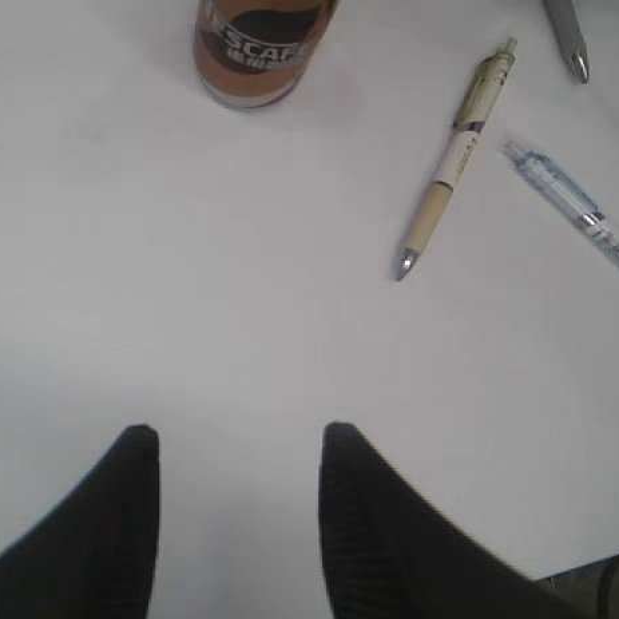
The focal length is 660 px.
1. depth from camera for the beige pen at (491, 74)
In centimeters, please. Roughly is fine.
35
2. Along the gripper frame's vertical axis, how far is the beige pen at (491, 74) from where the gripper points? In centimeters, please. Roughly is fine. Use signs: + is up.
6
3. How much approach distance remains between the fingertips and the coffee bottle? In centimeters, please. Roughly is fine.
19
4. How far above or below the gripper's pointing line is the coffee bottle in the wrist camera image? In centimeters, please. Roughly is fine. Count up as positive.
7
